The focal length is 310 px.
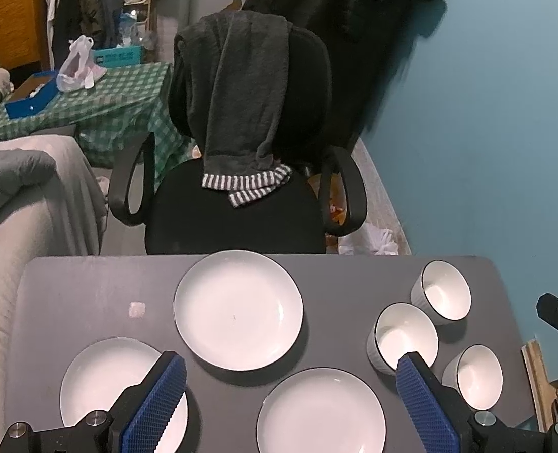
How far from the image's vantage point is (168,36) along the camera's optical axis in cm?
193.1

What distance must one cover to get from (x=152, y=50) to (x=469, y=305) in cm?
221.7

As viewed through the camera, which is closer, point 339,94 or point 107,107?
point 339,94

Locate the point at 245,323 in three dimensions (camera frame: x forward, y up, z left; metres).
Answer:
(0.406, -0.131, 0.047)

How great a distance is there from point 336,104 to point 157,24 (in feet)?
5.577

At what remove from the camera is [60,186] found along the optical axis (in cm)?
85.5

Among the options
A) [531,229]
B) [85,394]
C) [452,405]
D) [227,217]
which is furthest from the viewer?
[227,217]

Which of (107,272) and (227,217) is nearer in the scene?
(107,272)

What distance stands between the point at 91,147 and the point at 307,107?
3.658ft

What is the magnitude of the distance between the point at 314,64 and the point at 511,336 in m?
0.798

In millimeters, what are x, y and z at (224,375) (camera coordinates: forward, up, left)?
(363, -191, 72)

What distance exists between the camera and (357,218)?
668 mm

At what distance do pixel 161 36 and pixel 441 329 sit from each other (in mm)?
2480

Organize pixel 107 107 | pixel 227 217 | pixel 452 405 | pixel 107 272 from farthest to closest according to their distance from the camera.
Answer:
1. pixel 107 107
2. pixel 227 217
3. pixel 107 272
4. pixel 452 405

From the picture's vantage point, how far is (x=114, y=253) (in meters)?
1.174

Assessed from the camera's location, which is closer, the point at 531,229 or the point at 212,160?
the point at 531,229

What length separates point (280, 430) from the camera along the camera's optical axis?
326mm

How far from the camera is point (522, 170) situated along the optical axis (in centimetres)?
50.6

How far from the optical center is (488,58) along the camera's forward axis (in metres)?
0.549

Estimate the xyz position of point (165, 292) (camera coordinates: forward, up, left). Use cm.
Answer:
(41.8, -9.2, 16.5)

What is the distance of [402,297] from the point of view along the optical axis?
487mm

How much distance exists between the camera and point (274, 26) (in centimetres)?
67.8

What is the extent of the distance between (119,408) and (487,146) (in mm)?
804
